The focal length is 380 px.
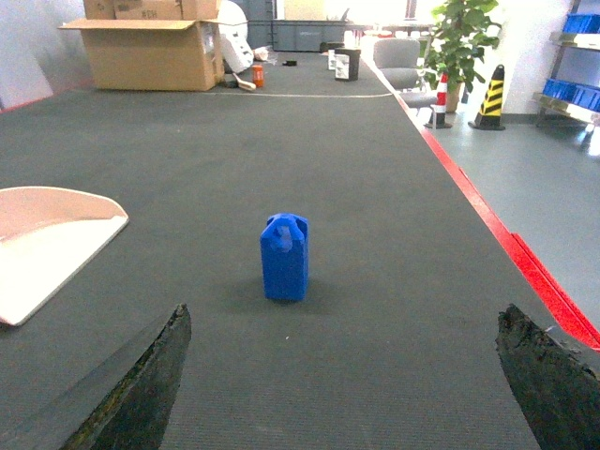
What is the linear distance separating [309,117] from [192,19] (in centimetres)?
65.6

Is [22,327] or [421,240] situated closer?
[22,327]

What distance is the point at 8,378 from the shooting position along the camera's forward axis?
33.3 centimetres

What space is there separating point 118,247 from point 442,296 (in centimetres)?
43.1

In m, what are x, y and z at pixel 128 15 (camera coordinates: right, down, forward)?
(-0.662, -0.814, 1.383)

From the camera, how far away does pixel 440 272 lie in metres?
0.474

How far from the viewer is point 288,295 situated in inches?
16.40

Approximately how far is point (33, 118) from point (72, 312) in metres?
1.003

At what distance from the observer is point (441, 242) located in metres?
0.537

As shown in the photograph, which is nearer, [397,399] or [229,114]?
[397,399]

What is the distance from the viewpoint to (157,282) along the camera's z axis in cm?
44.9

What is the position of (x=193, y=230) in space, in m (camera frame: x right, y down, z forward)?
(-0.168, -0.005, 0.558)

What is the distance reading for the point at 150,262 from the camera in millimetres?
487

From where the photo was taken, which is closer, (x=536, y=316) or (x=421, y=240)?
(x=536, y=316)

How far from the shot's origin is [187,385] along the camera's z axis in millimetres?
326

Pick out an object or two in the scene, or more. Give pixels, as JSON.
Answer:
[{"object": "striped cone", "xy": [491, 89]}, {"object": "plant", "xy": [457, 43]}]

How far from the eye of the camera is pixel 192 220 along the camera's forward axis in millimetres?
584

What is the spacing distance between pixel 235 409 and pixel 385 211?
41.1cm
